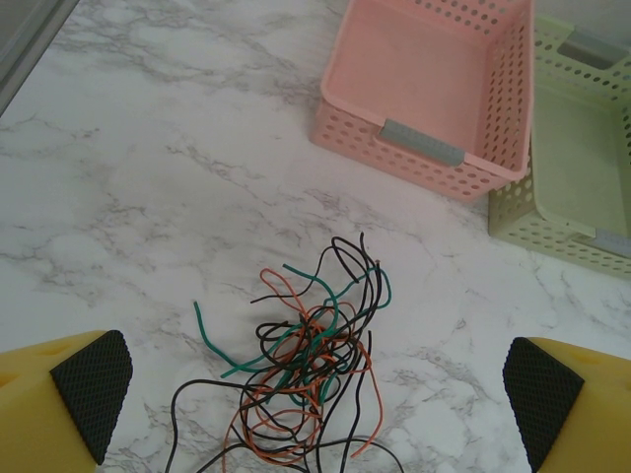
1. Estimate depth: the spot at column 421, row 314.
Around 0.371 m.
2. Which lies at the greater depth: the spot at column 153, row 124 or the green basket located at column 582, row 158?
The green basket located at column 582, row 158.
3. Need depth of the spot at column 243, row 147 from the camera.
Around 0.390 m.
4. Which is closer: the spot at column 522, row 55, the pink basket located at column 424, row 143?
The pink basket located at column 424, row 143.
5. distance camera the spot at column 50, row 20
Around 0.398 m.
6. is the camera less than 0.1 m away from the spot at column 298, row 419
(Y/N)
N.
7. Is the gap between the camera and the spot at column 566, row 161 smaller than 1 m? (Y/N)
Y.
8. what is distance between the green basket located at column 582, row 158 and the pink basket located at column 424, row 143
Around 0.306 m.
